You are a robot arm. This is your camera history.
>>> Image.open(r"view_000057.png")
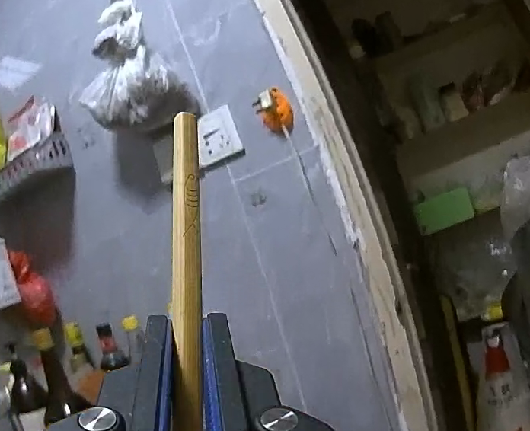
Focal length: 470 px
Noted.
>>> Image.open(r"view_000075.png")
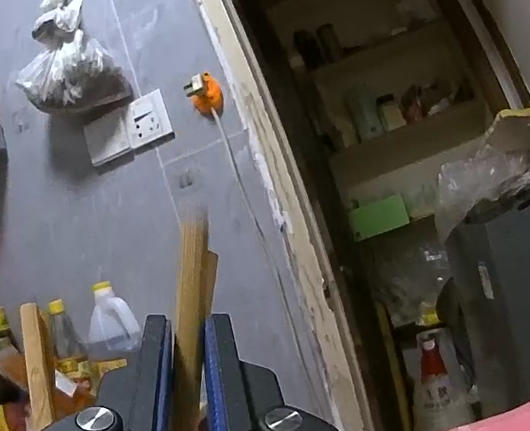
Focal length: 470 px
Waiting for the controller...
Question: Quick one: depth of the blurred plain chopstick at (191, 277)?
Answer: Around 12.3 centimetres.

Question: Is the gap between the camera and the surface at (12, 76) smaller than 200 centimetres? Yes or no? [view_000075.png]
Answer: Yes.

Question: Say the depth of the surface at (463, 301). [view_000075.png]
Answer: The camera is 139.7 centimetres from the surface at (463, 301).

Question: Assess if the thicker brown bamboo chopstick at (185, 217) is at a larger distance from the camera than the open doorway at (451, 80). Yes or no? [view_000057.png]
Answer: No.

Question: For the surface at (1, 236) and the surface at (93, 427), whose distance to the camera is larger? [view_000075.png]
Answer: The surface at (1, 236) is further away.

